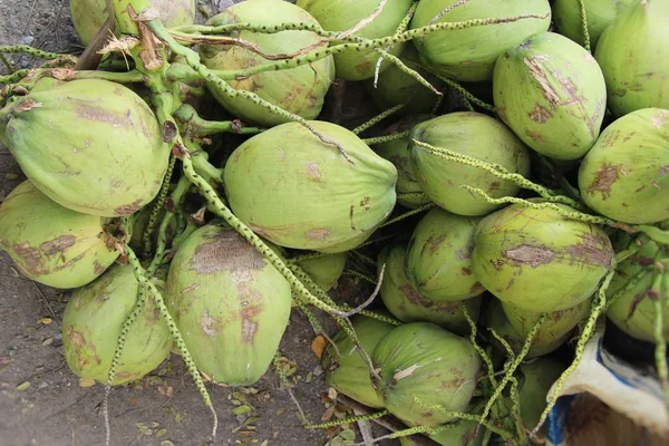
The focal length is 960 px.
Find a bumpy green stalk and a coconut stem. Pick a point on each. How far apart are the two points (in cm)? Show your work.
Bumpy green stalk: at (172, 330), depth ≈ 117.1 cm
Coconut stem: at (579, 349), depth ≈ 121.7 cm
Gap in the image plane ≈ 50.7 cm
Depth gap = 121.7 − 117.1 = 4.6 cm
Total distance = √(gap in the image plane² + depth gap²) = √(50.7² + 4.6²) = 50.9 cm
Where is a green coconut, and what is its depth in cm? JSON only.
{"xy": [309, 186], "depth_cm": 120.4}
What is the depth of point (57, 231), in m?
1.229
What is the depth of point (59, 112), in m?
1.133
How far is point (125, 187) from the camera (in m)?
1.162
